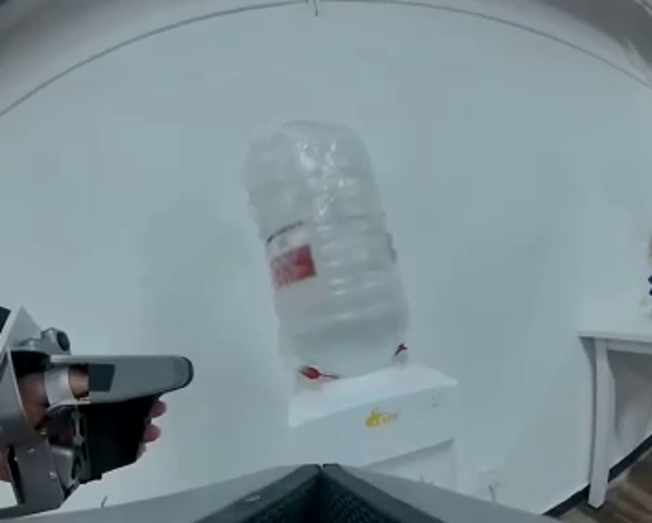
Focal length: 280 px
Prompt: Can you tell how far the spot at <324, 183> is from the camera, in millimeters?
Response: Roughly 500 mm.

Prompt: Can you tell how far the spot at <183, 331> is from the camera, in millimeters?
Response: Roughly 672 mm.

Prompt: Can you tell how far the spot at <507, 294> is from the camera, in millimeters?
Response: Roughly 780 mm.

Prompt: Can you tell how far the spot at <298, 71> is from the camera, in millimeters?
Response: Roughly 873 mm.

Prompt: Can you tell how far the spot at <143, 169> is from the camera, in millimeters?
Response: Roughly 756 mm.

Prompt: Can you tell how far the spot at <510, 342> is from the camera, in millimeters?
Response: Roughly 749 mm.

